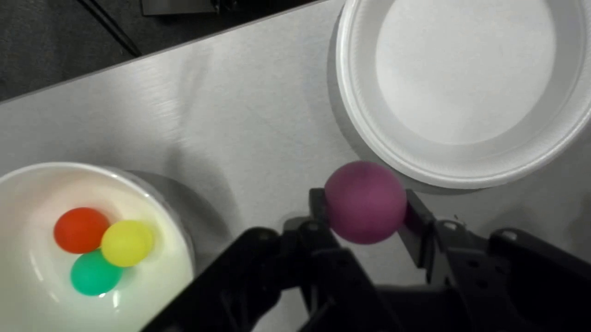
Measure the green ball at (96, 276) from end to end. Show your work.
Physical size: about 3.9 cm
Edge pixels: (76, 260), (111, 289)
Apparent size = sqrt((111 - 76)^2 + (289 - 260)^2) = 45 px
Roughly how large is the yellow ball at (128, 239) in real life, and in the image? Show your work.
Physical size: about 4.1 cm
Edge pixels: (122, 267), (133, 219)
Apparent size = sqrt((133 - 122)^2 + (267 - 219)^2) = 49 px
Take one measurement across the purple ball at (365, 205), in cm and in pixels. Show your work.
Physical size: about 3.9 cm
Edge pixels: (362, 161), (369, 244)
Apparent size = sqrt((369 - 362)^2 + (244 - 161)^2) = 83 px
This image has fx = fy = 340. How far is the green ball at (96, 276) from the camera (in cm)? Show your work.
Distance = focal length * physical size / apparent size = 340 * 3.9 / 45 = 29.5 cm
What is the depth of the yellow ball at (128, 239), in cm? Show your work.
Distance = focal length * physical size / apparent size = 340 * 4.1 / 49 = 28.4 cm
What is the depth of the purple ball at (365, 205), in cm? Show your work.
Distance = focal length * physical size / apparent size = 340 * 3.9 / 83 = 16.0 cm
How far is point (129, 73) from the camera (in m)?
0.30
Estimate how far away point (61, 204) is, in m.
0.30
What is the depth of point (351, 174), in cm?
15.7
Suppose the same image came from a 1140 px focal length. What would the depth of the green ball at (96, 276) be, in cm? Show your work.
Distance = focal length * physical size / apparent size = 1140 * 3.9 / 45 = 98.8 cm
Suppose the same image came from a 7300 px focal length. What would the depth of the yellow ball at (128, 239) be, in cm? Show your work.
Distance = focal length * physical size / apparent size = 7300 * 4.1 / 49 = 610.8 cm
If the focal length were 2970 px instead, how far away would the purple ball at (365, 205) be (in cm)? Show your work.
Distance = focal length * physical size / apparent size = 2970 * 3.9 / 83 = 139.6 cm
